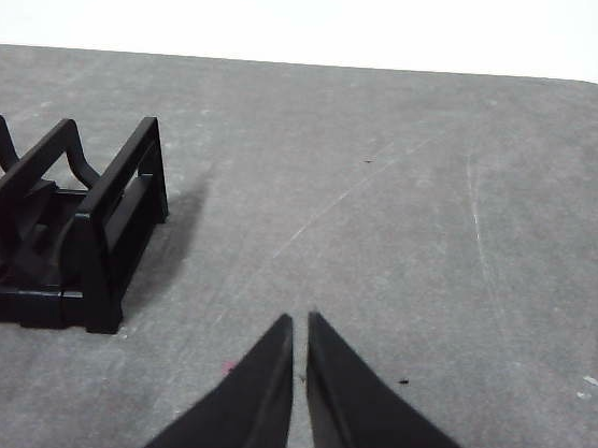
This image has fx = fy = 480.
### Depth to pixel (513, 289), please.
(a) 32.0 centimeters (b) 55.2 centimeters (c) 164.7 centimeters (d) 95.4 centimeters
(a)

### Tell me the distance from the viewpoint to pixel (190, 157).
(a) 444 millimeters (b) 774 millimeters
(a)

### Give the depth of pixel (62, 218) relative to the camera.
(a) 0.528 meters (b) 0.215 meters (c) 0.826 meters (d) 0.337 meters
(d)

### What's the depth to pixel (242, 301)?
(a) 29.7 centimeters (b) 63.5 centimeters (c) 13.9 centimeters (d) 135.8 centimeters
(a)

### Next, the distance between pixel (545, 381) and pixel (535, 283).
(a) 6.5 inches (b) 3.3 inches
(b)

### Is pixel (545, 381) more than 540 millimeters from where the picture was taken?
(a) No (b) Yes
(a)

